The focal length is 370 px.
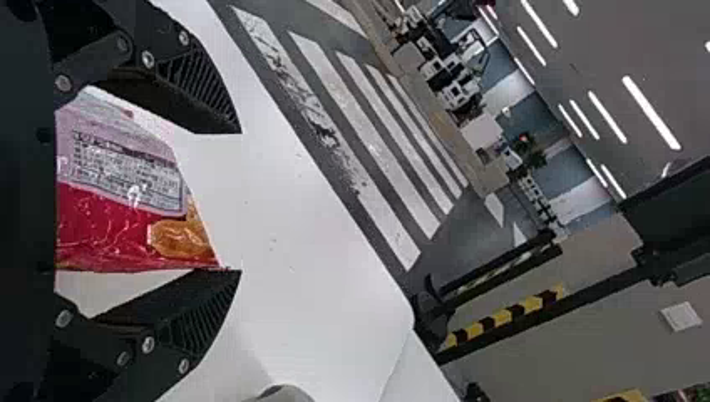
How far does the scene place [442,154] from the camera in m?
5.769

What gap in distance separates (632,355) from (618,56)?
4548mm

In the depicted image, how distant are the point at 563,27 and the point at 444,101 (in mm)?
3077

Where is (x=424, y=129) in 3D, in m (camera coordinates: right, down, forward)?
(0.998, -1.092, 5.705)

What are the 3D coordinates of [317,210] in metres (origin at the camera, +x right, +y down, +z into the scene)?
(-0.064, 0.016, 0.534)

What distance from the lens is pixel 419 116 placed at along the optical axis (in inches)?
237.56

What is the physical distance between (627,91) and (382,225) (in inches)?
202.75

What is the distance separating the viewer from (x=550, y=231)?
7.731 ft

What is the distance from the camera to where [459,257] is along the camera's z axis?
3.551 m

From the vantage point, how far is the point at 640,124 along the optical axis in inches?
228.77

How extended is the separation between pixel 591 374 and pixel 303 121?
228.2cm

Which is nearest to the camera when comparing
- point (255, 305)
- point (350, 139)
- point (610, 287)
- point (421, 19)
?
point (255, 305)

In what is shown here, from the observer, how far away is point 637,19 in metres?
3.860

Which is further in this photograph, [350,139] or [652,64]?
[652,64]

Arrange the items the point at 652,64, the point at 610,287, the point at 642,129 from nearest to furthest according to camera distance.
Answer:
the point at 610,287 < the point at 652,64 < the point at 642,129

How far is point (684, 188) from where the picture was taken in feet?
3.873

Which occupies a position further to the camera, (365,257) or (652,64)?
(652,64)

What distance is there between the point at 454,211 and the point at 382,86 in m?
2.018

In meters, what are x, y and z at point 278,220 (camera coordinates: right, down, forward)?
(-0.102, 0.026, 0.454)

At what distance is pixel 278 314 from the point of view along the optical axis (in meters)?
0.370

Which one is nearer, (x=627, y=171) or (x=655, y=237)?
(x=655, y=237)

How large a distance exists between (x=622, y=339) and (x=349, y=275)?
2042 millimetres

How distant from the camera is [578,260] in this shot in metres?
2.187
